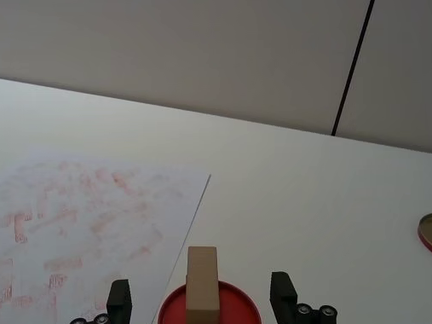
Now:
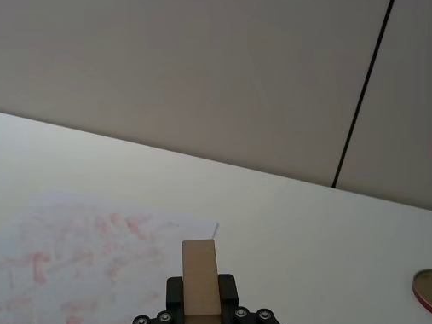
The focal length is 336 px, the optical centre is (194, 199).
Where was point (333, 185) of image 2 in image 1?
[333, 133]
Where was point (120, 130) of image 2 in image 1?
[106, 86]
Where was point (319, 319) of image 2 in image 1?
[319, 267]
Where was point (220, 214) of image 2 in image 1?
[213, 166]
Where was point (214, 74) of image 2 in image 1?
[202, 17]
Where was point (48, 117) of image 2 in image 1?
[30, 76]
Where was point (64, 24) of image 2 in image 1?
out of view
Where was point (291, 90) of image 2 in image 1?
[287, 30]
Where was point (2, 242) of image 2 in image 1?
out of view
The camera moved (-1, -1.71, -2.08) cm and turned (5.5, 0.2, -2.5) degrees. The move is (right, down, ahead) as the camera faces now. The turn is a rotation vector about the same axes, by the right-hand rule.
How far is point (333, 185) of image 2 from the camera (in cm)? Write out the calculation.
Match in image 1: (333, 133)
Lens distortion: small
Without the rotation = (333, 133) rotated by (-5.5, -0.2, 2.5) degrees = (332, 172)
Shift in y = 172 - 185 = -13 px
Pixels from centre = 172 - 199 = -27 px
Depth = (focal length * move down - pixels from centre * move ahead) / shift = (336 * (-1.71) - (-27) * (-2.08)) / (-13) = (-574.56 - 56.16) / (-13) = -630.72 / (-13) = 48.5 cm
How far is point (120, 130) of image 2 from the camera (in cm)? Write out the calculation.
Match in image 1: (106, 86)
Lens distortion: small
Without the rotation = (106, 86) rotated by (-5.5, -0.2, 2.5) degrees = (111, 117)
Shift in y = 117 - 130 = -13 px
Pixels from centre = 117 - 199 = -82 px
Depth = (focal length * move down - pixels from centre * move ahead) / shift = (336 * (-1.71) - (-82) * (-2.08)) / (-13) = (-574.56 - 170.56) / (-13) = -745.12 / (-13) = 57.3 cm
